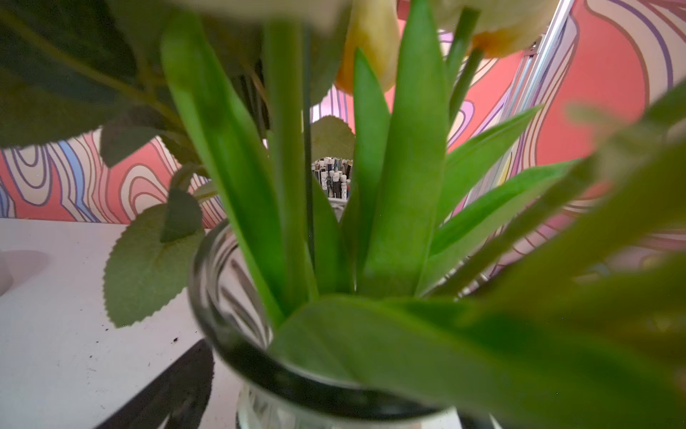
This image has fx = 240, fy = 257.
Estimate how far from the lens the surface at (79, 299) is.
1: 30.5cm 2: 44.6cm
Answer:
1
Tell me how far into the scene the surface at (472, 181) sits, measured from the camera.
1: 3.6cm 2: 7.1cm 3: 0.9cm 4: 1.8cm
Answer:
2
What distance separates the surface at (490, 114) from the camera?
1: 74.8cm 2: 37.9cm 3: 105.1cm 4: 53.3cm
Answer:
4
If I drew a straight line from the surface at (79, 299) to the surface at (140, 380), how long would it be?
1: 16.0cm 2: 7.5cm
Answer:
1
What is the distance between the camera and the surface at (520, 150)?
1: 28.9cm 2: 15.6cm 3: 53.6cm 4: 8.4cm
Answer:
3
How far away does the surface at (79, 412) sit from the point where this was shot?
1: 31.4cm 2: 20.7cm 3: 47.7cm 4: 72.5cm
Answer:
2
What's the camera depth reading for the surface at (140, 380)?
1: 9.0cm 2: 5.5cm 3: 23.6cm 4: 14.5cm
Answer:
3
